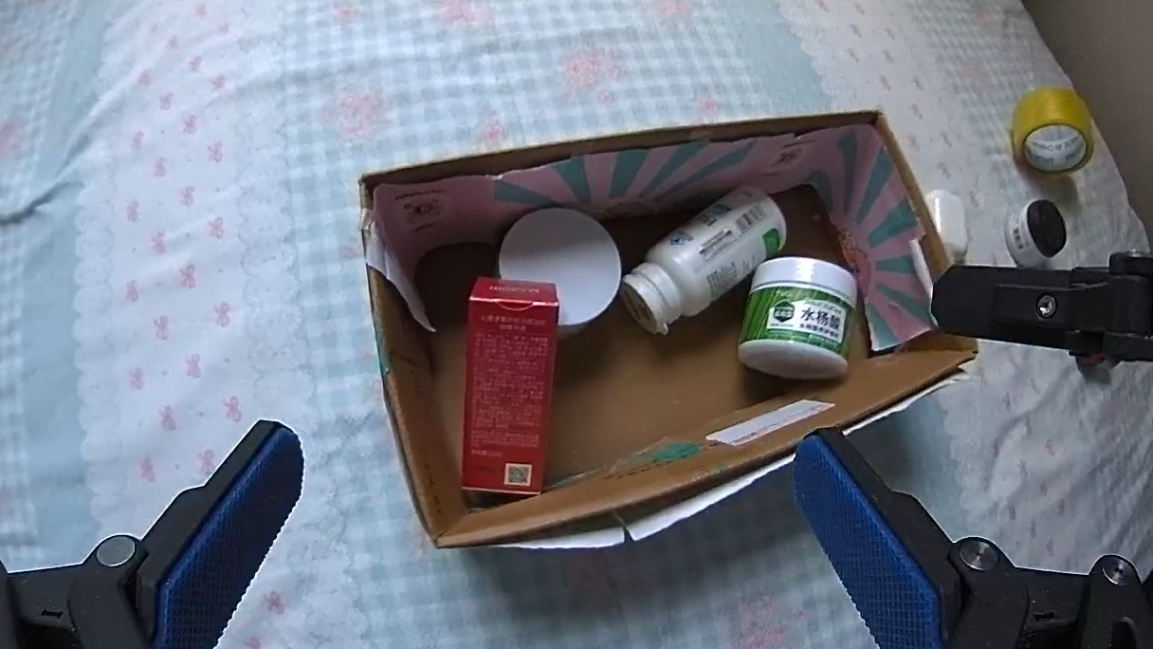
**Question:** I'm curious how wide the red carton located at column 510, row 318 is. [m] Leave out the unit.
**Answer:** 0.039

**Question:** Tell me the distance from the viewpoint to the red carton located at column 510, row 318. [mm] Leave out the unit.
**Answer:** 260

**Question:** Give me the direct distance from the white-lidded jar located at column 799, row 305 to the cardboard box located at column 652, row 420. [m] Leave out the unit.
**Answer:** 0.109

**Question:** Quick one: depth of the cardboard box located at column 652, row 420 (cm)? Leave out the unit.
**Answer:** 33.4

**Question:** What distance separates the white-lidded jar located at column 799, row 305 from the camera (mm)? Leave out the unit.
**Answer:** 302

